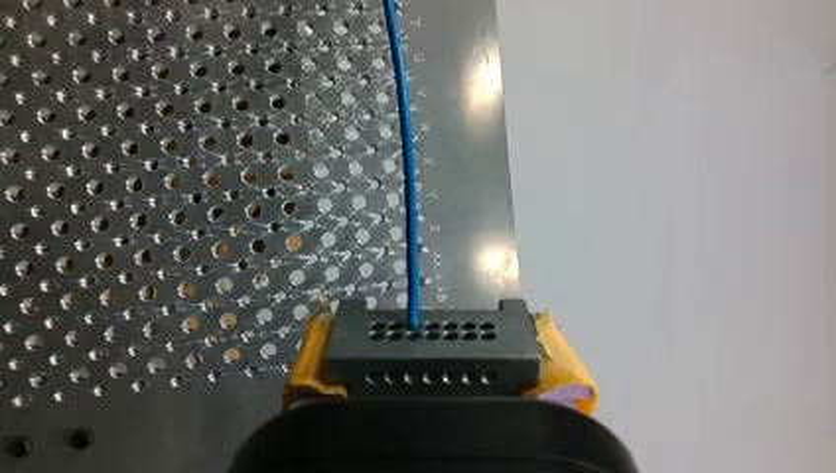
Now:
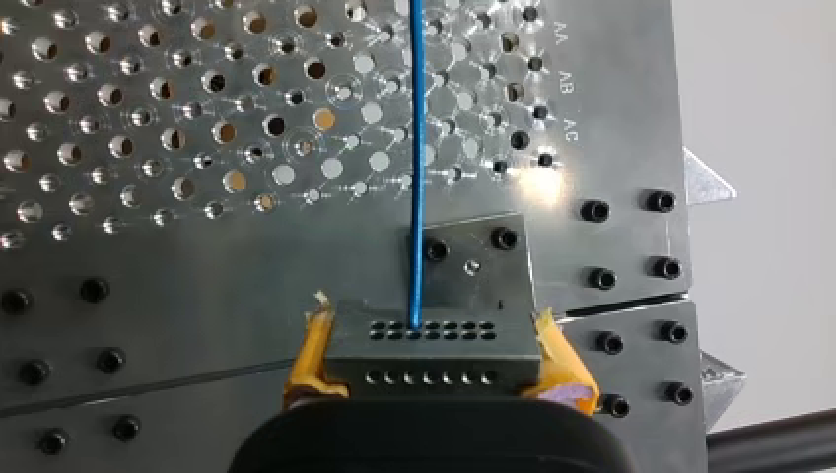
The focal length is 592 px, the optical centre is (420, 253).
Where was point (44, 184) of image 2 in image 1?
[52, 359]
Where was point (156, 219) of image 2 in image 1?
[134, 387]
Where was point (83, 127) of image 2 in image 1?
[87, 318]
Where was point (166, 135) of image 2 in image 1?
[148, 325]
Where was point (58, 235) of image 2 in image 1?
[58, 397]
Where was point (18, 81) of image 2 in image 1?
[42, 286]
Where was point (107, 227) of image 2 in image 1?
[97, 392]
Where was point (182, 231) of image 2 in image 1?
[152, 396]
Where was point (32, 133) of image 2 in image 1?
[48, 322]
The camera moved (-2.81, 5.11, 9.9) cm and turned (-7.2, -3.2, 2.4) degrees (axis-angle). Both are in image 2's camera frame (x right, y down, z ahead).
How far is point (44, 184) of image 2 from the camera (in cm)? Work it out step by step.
Same point in image 1: (52, 359)
Lens distortion: small
Corrected for the turn = (52, 359) rotated by (7.2, 3.2, -2.4) degrees = (105, 295)
Disparity in y = 295 - 184 = 111 px
Pixels from centre = 295 - 253 = 42 px
Depth = (focal length * move down - pixels from centre * move ahead) / disparity = (592 * 5.11 - 42 * 9.9) / 111 = (3025.12 - 415.8) / 111 = 2609.32 / 111 = 23.5 cm
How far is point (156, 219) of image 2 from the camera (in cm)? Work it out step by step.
Same point in image 1: (134, 387)
Lens distortion: small
Corrected for the turn = (134, 387) rotated by (7.2, 3.2, -2.4) degrees = (183, 319)
Disparity in y = 319 - 219 = 100 px
Pixels from centre = 319 - 253 = 66 px
Depth = (focal length * move down - pixels from centre * move ahead) / disparity = (592 * 5.11 - 66 * 9.9) / 100 = (3025.12 - 653.4) / 100 = 2371.72 / 100 = 23.7 cm
